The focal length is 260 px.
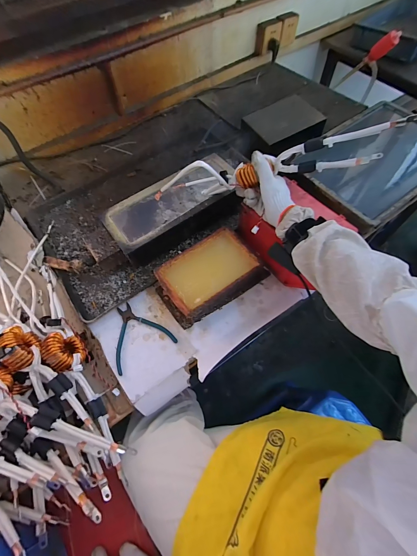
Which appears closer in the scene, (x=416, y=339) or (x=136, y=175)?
(x=416, y=339)

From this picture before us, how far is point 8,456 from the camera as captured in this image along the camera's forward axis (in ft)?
1.277

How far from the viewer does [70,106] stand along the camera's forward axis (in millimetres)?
806

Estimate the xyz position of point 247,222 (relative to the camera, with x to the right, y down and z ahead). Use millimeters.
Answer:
(85, -120, 565)

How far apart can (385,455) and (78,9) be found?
1.083 metres

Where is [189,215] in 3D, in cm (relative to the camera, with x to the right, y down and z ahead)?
(-4.3, -14.0, 58.7)

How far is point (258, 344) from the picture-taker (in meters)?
1.367

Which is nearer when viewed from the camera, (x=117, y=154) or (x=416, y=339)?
(x=416, y=339)

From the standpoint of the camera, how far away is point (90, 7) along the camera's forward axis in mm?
679

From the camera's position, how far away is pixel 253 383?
1272 millimetres

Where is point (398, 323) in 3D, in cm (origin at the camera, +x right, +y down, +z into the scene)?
(18.6, 4.4, 25.5)

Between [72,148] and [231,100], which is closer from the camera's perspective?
[72,148]

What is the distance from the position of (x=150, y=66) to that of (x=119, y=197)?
47.5cm

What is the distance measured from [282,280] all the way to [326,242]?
206mm

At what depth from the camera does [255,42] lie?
40.44 inches

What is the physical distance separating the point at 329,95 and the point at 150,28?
65.2 centimetres

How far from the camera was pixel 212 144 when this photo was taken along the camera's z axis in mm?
809

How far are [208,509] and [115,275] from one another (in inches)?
18.90

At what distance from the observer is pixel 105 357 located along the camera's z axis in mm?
536

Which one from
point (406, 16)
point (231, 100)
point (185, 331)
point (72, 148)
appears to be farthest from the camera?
point (406, 16)

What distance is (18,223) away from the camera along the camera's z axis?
24.82 inches

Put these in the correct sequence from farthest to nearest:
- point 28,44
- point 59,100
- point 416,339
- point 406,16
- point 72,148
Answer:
point 406,16
point 72,148
point 59,100
point 28,44
point 416,339

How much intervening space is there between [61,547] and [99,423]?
0.223 metres
